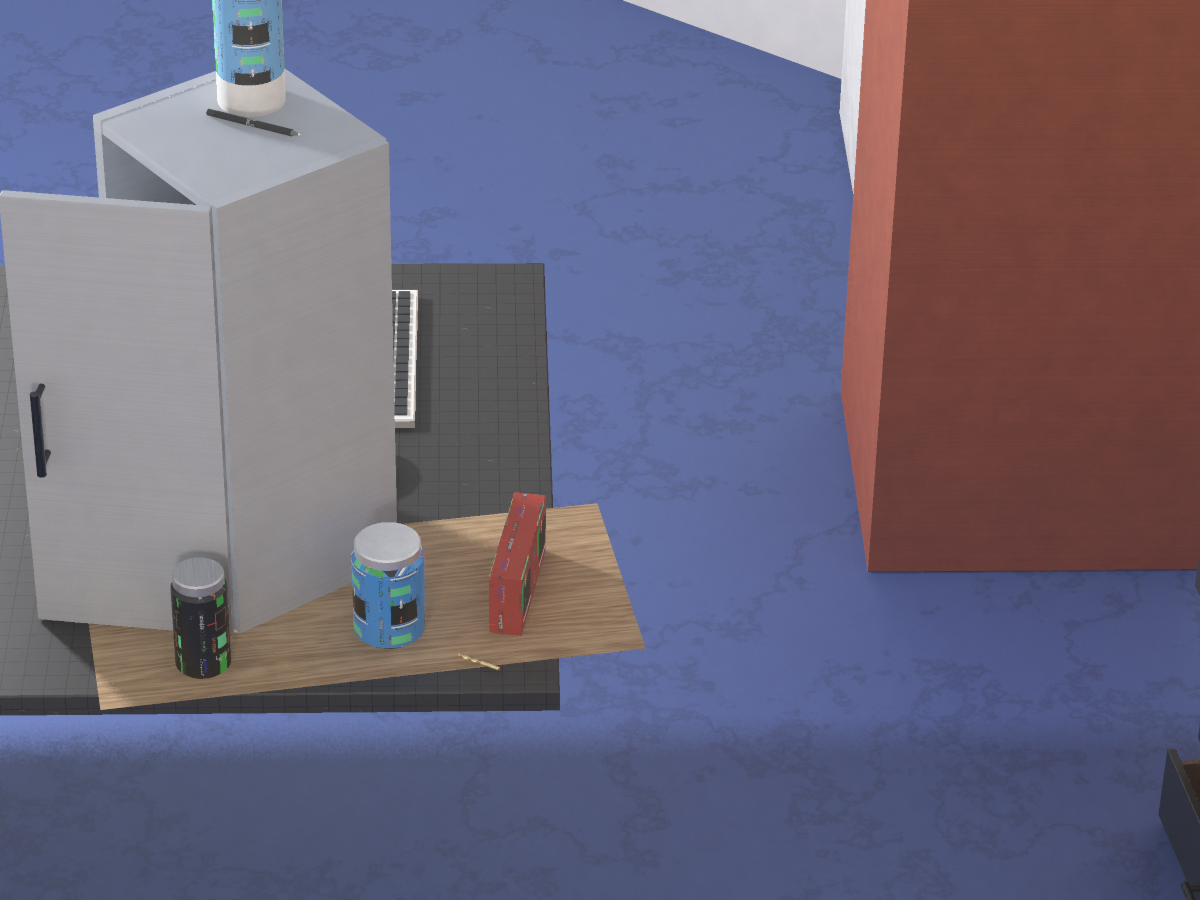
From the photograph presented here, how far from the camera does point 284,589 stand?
13.990 feet

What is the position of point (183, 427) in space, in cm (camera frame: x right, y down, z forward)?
(-46.3, -2.5, 407.8)

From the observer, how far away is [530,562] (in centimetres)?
426.6

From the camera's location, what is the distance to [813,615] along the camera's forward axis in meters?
5.471

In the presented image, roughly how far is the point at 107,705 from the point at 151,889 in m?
0.874

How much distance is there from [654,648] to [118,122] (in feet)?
5.293

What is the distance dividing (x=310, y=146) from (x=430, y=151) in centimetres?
253.6

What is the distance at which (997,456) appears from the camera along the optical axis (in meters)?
5.437

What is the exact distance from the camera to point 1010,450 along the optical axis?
543.1 cm

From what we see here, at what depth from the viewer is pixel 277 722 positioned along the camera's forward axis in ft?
17.224

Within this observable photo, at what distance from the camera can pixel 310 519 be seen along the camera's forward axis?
13.900ft

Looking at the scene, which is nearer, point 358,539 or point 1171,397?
point 358,539

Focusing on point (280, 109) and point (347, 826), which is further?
point (347, 826)

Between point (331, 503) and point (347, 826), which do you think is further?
point (347, 826)

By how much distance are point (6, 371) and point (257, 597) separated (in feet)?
2.075

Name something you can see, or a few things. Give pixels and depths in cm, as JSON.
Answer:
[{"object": "jar", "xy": [388, 585], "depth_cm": 417.1}, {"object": "pen", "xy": [251, 122], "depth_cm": 405.2}]

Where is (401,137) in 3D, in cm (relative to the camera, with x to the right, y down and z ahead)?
(-35.7, -56.2, 659.0)

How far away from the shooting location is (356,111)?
21.861ft
